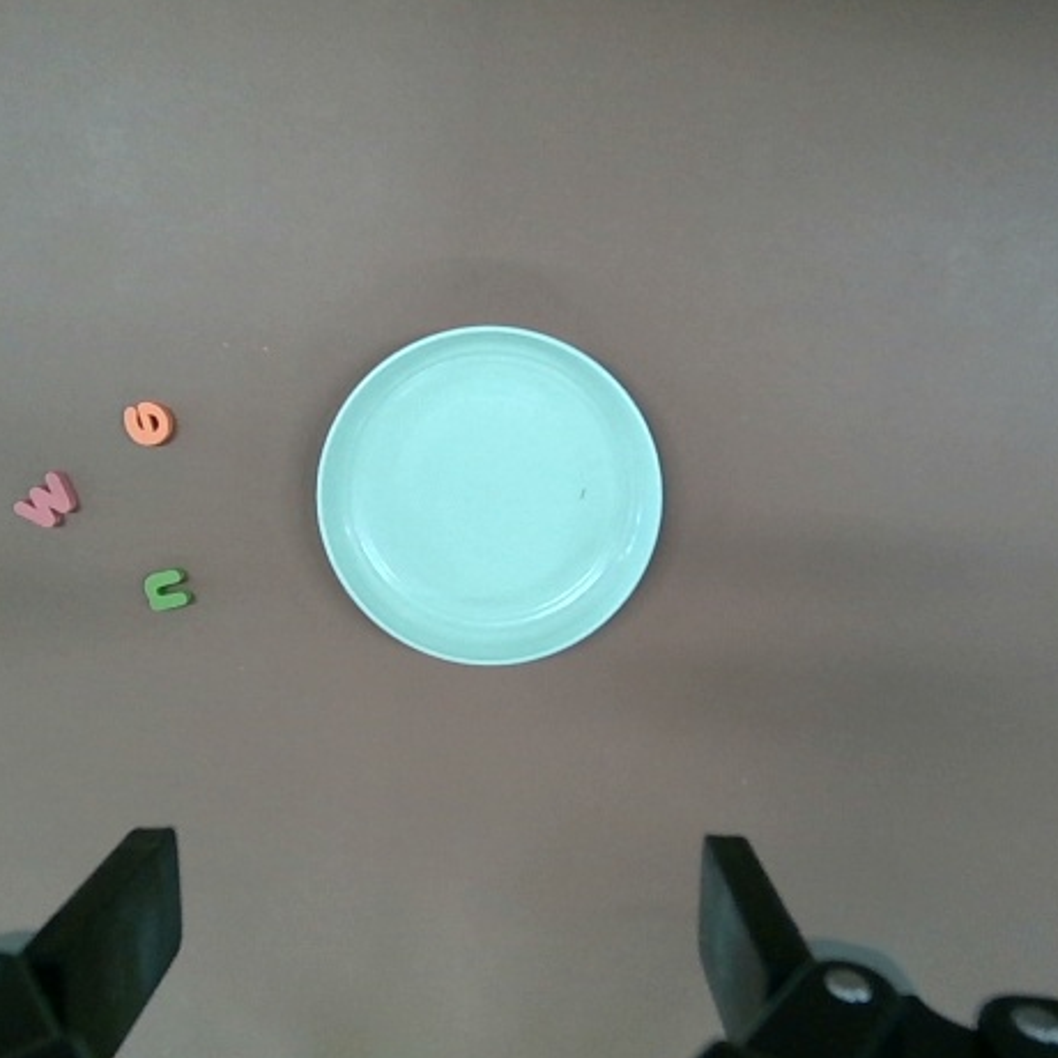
Input: Width of the plate at pixel column 488, row 474 please.
Output: Approx. 0.198 m.
Input: How far from the camera would you say the plate at pixel column 488, row 474 is?
Output: Approx. 0.531 m.
